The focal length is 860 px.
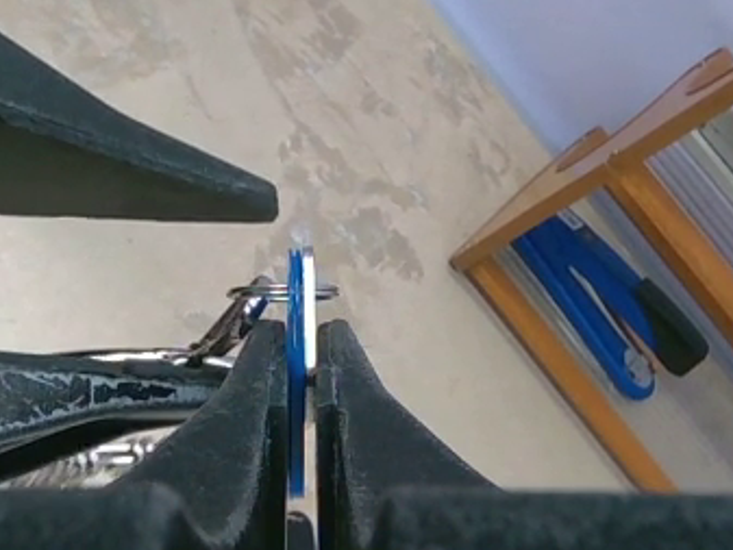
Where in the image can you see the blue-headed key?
[296,281]

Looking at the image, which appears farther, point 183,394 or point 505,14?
point 505,14

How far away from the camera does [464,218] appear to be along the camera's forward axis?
0.607m

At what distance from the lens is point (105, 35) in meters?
0.511

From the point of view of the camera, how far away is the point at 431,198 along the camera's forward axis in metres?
0.599

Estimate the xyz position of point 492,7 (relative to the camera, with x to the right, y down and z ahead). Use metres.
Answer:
(0.100, -0.214, 0.683)

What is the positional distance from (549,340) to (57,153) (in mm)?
475

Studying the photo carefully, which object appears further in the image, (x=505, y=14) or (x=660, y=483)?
(x=505, y=14)

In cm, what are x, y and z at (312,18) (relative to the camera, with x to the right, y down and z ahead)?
(-3.9, -18.4, 60.4)

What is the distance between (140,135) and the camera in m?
0.148

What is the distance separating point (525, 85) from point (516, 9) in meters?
0.060

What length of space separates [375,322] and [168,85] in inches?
7.70

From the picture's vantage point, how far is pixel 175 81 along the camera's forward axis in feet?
1.724

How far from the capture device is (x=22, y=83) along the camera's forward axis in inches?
5.17

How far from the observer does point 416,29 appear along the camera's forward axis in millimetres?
657

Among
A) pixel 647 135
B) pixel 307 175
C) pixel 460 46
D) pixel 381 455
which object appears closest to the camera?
pixel 381 455

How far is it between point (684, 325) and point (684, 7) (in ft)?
0.718

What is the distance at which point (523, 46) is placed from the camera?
68.7cm
